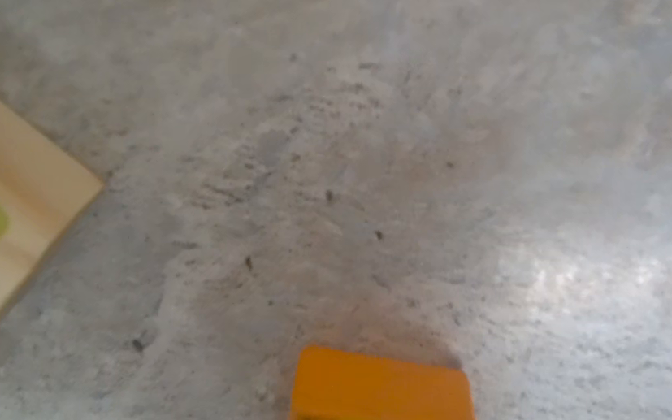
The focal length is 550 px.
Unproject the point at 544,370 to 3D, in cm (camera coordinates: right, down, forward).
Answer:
(3.6, 2.6, 9.4)

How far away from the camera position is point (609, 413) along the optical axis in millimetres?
97

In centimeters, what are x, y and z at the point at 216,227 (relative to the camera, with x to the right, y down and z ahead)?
(-1.8, 0.2, 8.6)

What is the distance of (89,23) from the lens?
0.074 m

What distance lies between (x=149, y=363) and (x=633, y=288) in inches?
3.21

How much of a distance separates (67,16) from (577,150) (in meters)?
0.073

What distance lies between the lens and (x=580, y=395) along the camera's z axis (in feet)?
0.314

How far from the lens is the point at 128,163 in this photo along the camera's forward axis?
0.082 m

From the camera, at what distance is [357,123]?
3.04 inches

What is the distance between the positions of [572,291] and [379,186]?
3.5 cm

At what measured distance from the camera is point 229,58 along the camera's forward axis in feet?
0.245

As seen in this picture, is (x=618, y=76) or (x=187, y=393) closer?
(x=618, y=76)

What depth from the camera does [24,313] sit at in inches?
3.74

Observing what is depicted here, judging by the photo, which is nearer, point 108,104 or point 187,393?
point 108,104

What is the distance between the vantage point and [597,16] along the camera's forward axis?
0.069 metres

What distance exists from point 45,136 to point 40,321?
0.106 ft

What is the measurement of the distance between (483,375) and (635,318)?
26 mm

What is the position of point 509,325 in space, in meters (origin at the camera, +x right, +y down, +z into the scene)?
(0.029, 0.018, 0.090)

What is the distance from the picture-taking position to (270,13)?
0.235 feet

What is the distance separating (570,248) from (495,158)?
0.062 ft
